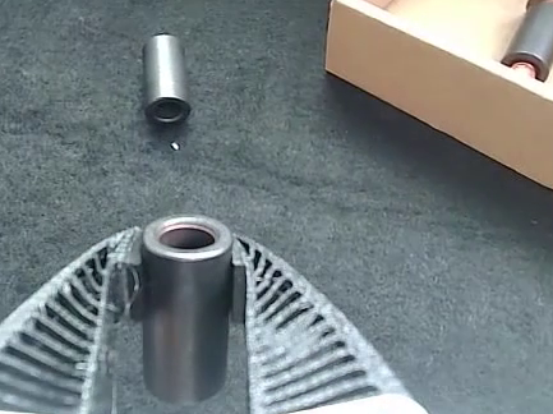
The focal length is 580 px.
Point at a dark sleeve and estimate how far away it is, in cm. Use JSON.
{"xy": [185, 321], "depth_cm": 12.2}
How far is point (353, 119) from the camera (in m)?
0.240
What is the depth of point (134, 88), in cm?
25.8
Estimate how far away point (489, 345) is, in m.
0.185
